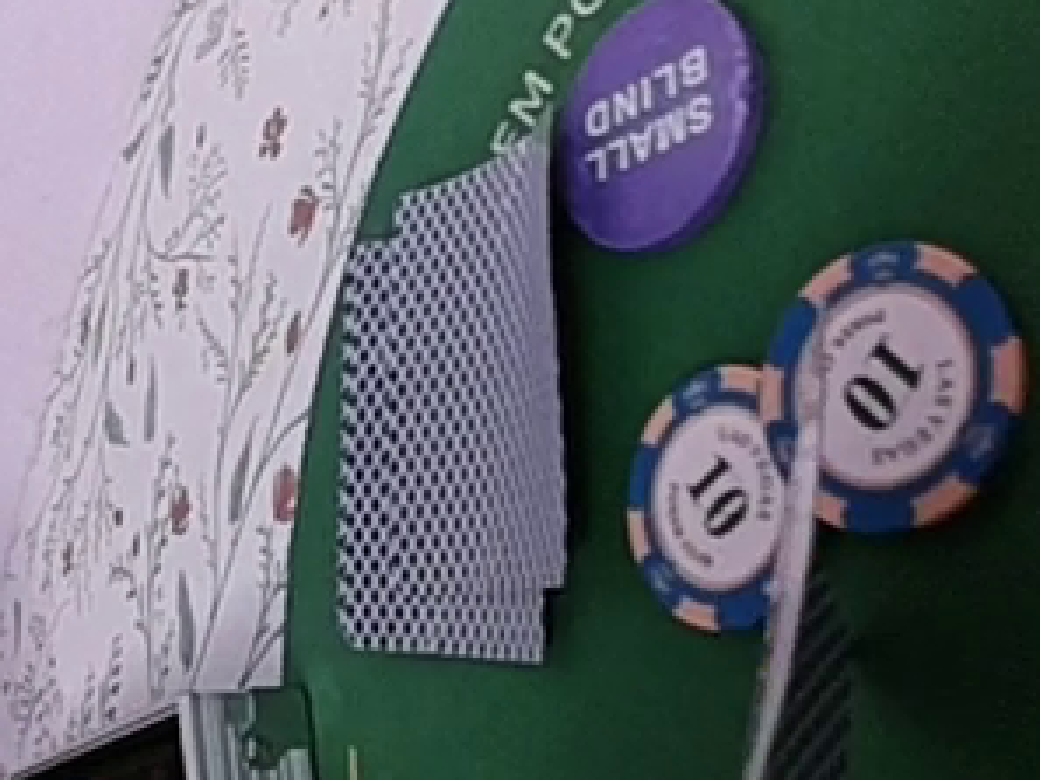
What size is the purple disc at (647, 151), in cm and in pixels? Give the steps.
Physical span ~ 4.5 cm
Opposite edges: (602, 242), (721, 4)
Span in pixels = sqrt((721 - 602)**2 + (242 - 4)**2) = 266 px
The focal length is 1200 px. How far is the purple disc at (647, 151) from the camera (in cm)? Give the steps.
Depth = focal length * physical span / span in pixels = 1200 * 4.5 / 266 = 20.3 cm
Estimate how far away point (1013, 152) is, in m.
0.15
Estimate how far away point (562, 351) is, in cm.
21.3
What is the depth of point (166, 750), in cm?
28.4
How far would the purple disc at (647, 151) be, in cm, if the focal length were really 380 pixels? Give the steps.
Depth = focal length * physical span / span in pixels = 380 * 4.5 / 266 = 6.4 cm
